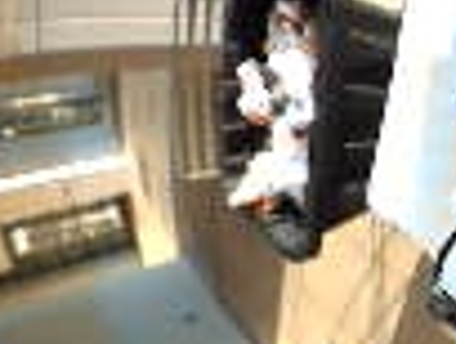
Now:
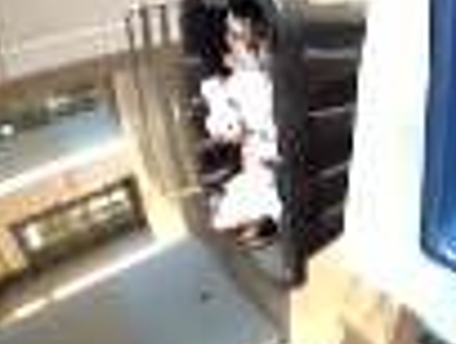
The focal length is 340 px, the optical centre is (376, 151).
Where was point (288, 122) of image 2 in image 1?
[326, 87]
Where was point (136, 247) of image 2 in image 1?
[124, 264]
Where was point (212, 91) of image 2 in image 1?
[247, 74]
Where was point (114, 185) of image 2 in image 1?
[108, 201]
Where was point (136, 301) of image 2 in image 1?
[119, 315]
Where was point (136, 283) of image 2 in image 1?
[120, 297]
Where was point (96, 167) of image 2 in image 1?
[93, 180]
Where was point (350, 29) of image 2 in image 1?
[386, 21]
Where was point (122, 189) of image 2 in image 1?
[116, 207]
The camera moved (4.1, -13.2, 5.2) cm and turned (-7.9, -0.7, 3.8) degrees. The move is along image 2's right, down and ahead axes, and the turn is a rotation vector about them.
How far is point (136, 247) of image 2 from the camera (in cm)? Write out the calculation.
In image 1: (124, 264)
Lens distortion: too large to triangulate
Depth by eye: about 366.8 cm
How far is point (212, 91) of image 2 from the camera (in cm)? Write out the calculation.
In image 1: (247, 74)
Lens distortion: too large to triangulate
Depth by eye: about 64.1 cm
